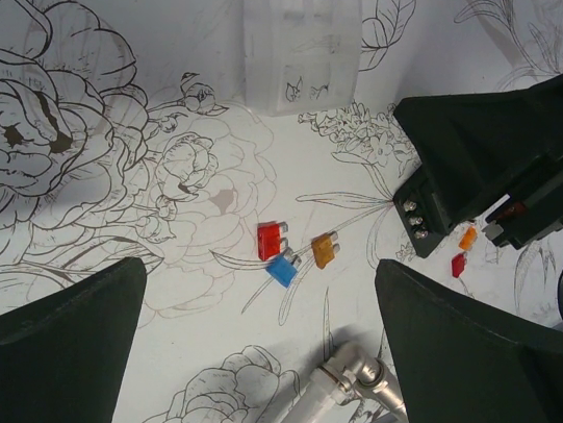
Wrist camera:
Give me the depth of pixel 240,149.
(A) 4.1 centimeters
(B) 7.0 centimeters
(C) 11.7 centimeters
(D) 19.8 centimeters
D
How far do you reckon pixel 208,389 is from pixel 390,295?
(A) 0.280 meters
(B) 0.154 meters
B
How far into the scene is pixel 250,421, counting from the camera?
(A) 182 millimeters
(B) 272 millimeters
B
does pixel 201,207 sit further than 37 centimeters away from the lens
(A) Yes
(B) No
B
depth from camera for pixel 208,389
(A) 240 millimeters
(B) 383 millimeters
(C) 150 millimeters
A
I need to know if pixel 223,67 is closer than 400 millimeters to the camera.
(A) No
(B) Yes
B
